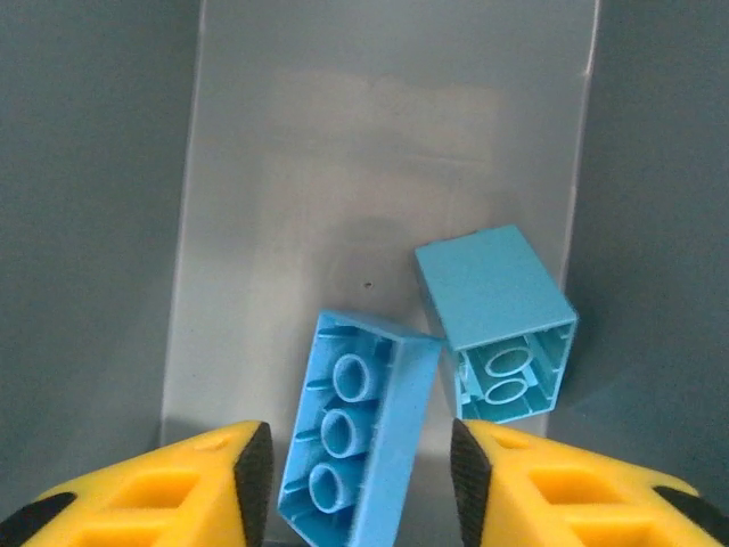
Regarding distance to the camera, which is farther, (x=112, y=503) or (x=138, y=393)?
(x=138, y=393)

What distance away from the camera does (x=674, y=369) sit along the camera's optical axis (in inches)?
3.80

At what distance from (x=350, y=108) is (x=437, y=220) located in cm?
4.7

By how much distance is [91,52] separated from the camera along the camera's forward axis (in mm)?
100

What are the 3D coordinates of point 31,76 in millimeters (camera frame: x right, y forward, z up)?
(-62, 84, 38)

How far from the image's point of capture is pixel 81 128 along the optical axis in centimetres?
9.9

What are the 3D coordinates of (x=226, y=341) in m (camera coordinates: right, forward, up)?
(-0.044, 0.148, -0.022)

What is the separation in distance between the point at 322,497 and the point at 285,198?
0.300 ft

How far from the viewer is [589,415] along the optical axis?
12.7 cm

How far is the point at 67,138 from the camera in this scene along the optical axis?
0.095m

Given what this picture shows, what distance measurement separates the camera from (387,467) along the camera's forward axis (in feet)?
0.391

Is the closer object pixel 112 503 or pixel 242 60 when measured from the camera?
pixel 112 503

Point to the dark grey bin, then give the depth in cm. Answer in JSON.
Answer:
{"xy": [104, 228], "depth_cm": 11.0}

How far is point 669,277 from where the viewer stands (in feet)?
0.334

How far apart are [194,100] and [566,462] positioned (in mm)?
143

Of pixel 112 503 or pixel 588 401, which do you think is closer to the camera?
pixel 112 503

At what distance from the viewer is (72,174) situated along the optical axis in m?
0.097

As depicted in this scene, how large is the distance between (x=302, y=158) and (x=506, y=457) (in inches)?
4.31

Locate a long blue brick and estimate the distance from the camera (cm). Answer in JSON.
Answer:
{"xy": [359, 438], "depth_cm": 12.3}
